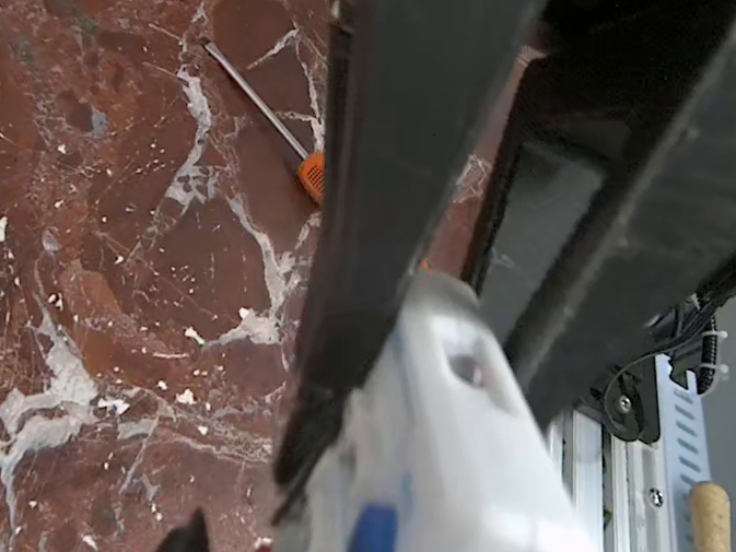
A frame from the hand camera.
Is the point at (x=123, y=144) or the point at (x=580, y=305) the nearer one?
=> the point at (x=580, y=305)
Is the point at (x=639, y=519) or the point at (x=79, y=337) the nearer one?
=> the point at (x=79, y=337)
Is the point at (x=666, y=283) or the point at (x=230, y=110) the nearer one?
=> the point at (x=666, y=283)
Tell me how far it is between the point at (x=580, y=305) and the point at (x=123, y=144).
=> 335 millimetres
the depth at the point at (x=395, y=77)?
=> 76 millimetres
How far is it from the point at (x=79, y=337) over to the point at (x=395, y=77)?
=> 290 millimetres
